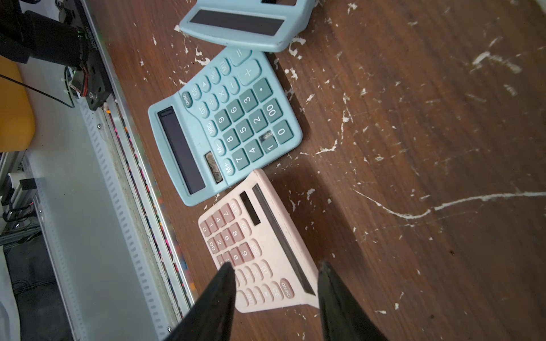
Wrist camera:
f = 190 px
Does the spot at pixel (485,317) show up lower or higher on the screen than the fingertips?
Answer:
Lower.
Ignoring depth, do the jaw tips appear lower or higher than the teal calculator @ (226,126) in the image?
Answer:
Lower.
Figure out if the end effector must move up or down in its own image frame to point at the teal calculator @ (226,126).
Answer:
Up.
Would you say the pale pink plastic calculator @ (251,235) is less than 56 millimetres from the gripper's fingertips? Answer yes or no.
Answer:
No.
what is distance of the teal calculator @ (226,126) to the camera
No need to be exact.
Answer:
196 millimetres.
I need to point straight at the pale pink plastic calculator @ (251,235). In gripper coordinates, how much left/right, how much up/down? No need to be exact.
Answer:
Left: 25 millimetres and down: 57 millimetres.
